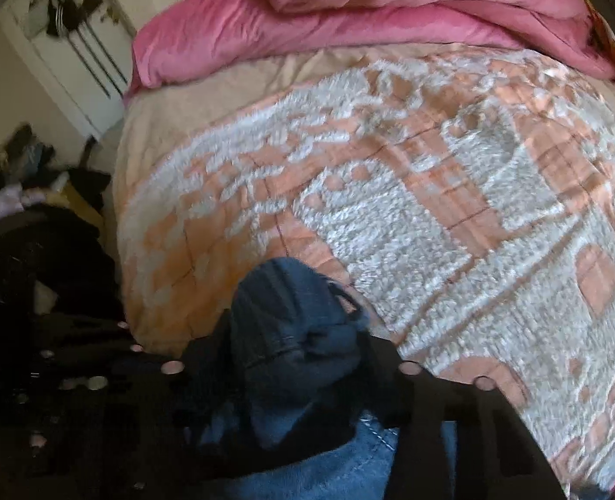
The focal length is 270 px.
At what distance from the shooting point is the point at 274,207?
0.561 feet

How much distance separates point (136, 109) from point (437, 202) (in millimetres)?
533

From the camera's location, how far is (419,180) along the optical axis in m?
0.161

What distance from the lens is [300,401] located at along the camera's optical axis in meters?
0.073

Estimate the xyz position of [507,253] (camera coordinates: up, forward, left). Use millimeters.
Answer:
(-2, 122, -115)

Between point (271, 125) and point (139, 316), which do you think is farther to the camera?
point (271, 125)

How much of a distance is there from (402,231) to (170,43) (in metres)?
0.449

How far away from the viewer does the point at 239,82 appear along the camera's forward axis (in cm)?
31.8

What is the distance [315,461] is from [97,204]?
1351mm

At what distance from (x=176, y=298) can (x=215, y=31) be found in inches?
15.27

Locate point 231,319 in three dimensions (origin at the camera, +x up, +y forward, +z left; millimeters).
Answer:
(-26, 93, 28)

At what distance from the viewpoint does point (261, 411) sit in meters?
0.075

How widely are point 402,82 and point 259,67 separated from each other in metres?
0.242

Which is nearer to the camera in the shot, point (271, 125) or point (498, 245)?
point (498, 245)

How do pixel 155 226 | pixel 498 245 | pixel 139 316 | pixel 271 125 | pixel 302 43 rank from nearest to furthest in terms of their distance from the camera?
pixel 498 245
pixel 139 316
pixel 155 226
pixel 271 125
pixel 302 43

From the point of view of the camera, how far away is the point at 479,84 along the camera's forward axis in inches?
7.29

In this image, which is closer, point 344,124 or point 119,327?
point 119,327

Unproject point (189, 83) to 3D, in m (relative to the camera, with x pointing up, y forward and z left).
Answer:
(0.299, 0.374, 0.204)

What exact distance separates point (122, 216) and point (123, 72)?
8.194ft

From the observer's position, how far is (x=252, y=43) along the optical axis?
0.309m

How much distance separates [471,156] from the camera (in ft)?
0.518

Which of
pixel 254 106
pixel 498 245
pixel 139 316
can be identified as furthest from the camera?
pixel 254 106

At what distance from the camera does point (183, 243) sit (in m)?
0.186
